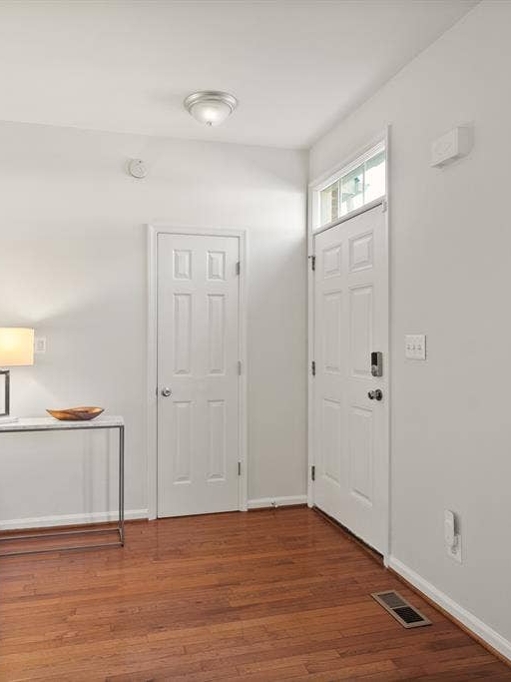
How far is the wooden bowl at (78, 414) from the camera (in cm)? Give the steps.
Opposite edges: (48, 414), (103, 410)
True span ≈ 33.6 cm
Span in pixels = √((103 - 48)² + (414 - 410)²) = 55 px
Focal length ≈ 510 px
Distance = focal length · true span / span in pixels = 510 · 33.6 / 55 = 311.6 cm
